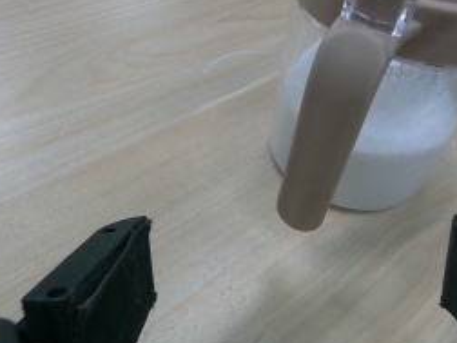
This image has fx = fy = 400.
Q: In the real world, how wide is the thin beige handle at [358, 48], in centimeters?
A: Around 1.7 cm
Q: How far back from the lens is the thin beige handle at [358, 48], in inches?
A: Around 3.8 in
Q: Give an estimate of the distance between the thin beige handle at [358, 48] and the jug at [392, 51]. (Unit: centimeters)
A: Around 0.9 cm
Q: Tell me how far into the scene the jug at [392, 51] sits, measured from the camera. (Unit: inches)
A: Around 3.9 in
